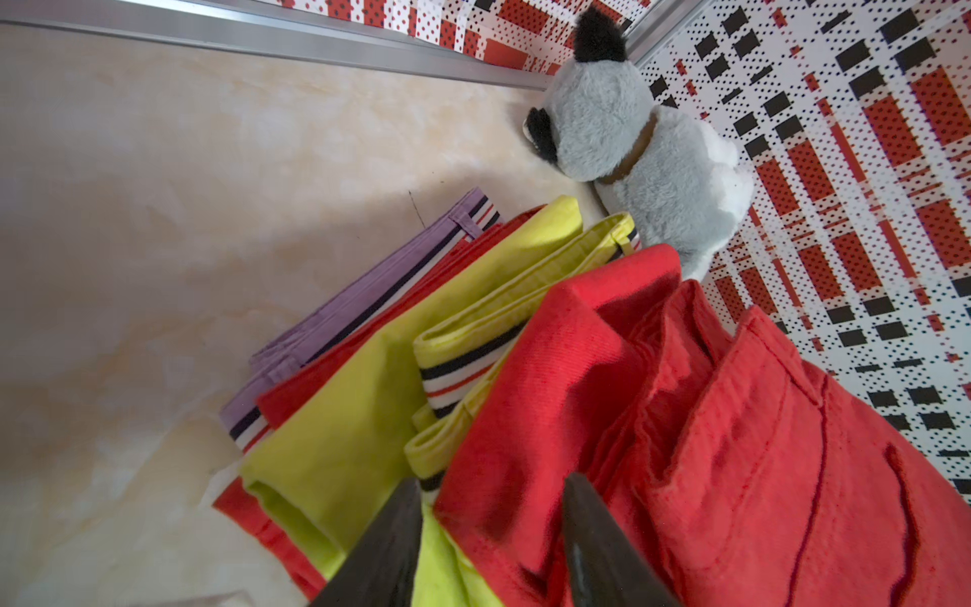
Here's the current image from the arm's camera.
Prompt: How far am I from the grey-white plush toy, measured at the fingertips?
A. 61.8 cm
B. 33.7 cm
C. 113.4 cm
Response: B

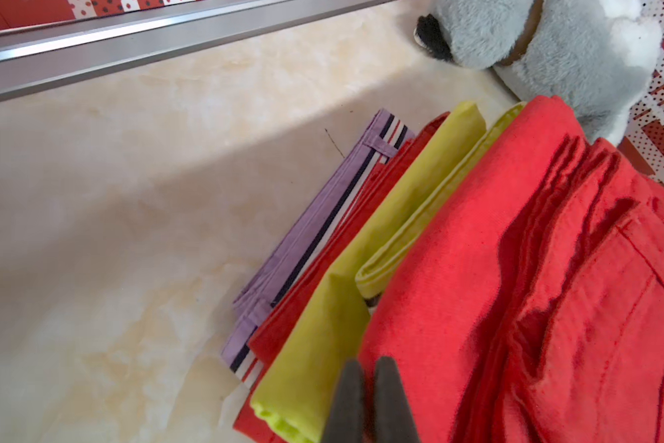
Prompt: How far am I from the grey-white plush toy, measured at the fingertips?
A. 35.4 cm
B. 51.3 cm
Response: A

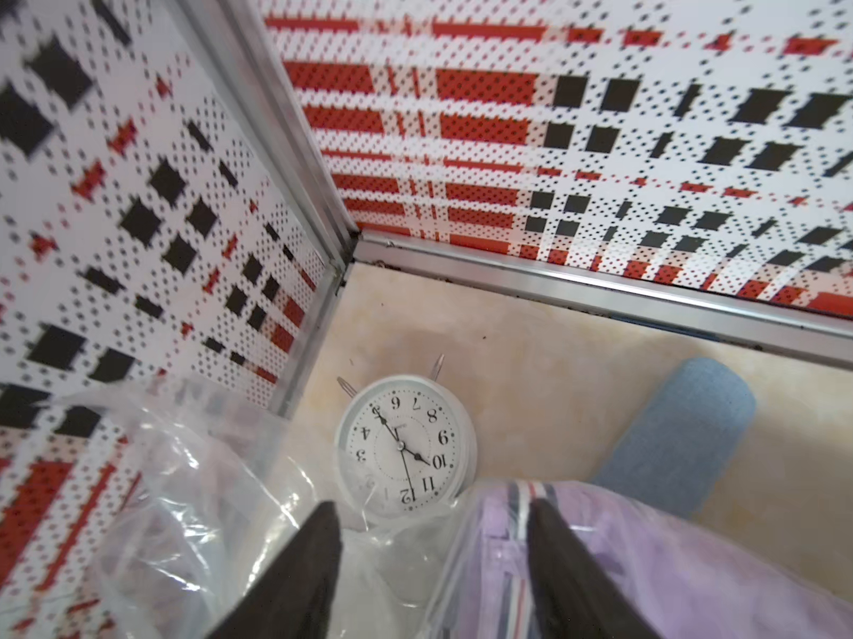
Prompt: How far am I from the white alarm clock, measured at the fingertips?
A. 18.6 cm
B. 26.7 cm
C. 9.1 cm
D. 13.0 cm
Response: A

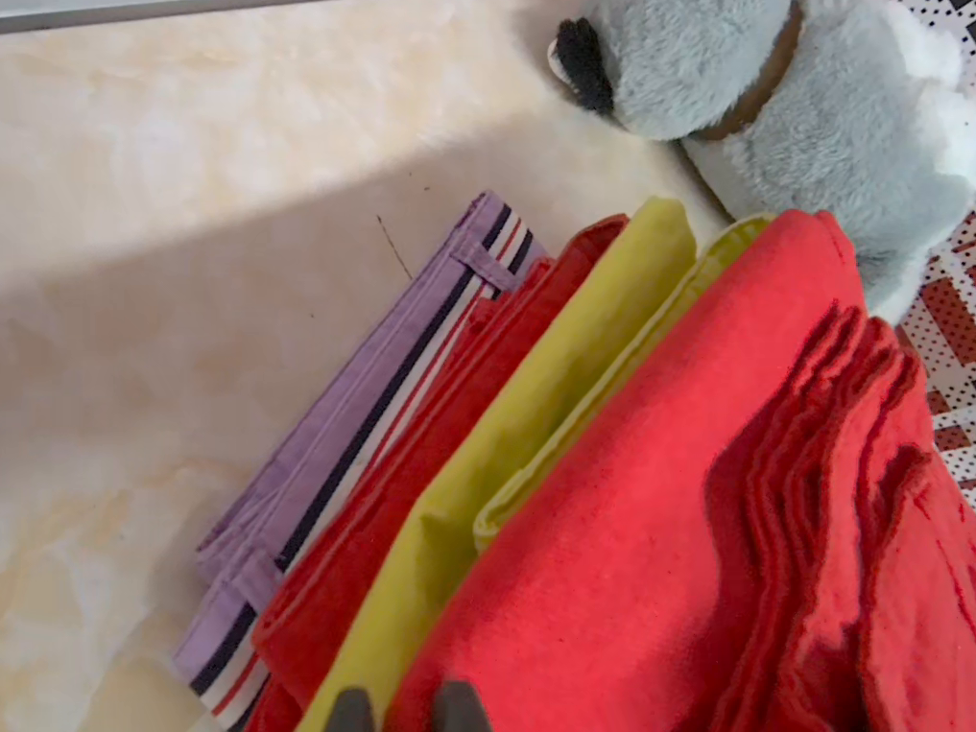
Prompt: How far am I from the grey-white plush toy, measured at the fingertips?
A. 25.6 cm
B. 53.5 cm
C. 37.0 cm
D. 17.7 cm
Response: C

